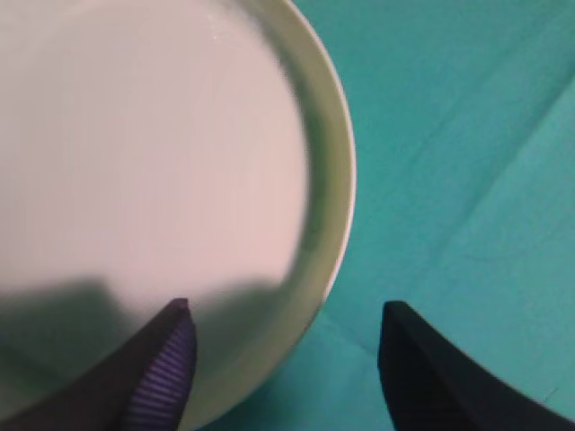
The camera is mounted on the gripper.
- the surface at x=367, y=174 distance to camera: 7.7in
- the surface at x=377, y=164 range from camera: 7.8in
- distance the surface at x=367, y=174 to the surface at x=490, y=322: 3.3in
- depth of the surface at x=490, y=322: 7.7in
